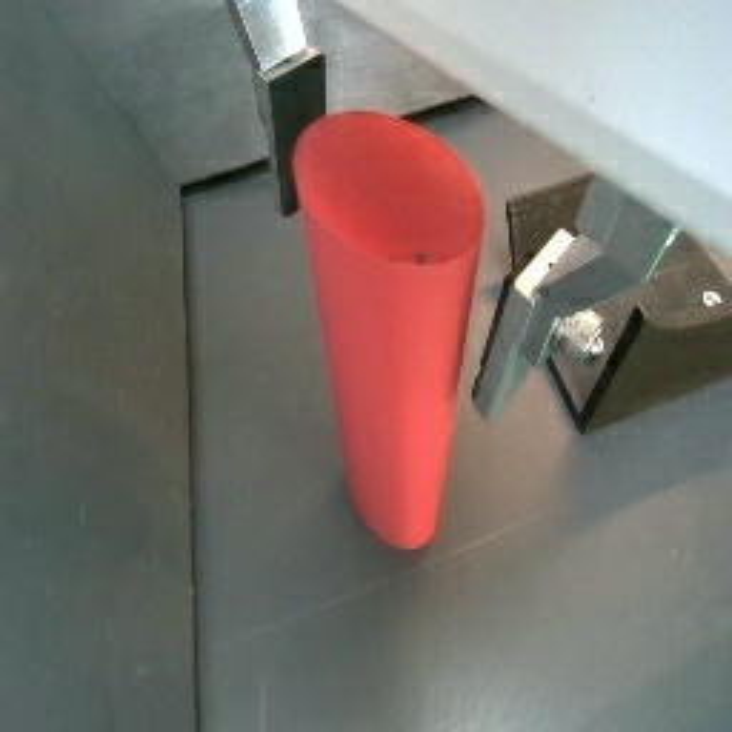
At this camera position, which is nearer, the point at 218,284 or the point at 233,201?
the point at 218,284

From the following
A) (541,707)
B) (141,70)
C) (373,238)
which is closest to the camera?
(373,238)

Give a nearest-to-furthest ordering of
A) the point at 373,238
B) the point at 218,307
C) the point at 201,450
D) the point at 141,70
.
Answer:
the point at 373,238
the point at 201,450
the point at 218,307
the point at 141,70

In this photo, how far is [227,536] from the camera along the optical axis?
9.07 inches

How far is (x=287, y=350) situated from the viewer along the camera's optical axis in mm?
278

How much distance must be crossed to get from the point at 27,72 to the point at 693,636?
0.427 metres

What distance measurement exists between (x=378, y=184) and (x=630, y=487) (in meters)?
0.194

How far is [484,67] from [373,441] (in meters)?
0.102

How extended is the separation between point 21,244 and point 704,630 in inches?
13.81

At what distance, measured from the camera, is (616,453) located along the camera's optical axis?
0.234 meters

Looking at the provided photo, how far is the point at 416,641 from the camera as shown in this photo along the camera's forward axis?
0.203m

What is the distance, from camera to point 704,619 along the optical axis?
0.650ft

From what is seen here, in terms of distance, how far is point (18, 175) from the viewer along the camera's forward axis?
239 millimetres

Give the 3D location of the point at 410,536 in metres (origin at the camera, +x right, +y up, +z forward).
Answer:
(0.025, -0.059, 0.209)

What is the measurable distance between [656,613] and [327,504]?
0.157m

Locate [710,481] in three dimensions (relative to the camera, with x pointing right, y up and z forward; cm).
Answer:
(17.8, -4.3, 22.4)

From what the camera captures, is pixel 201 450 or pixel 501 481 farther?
pixel 201 450

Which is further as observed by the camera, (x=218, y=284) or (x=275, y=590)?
(x=218, y=284)

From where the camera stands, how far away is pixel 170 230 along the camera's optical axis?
30.9 cm

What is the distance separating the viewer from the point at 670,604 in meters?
0.202

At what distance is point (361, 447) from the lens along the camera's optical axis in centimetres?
16.4

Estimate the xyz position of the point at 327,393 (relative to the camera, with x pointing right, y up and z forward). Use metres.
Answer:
(-0.017, -0.011, 0.262)

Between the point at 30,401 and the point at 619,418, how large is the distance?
28.7 cm
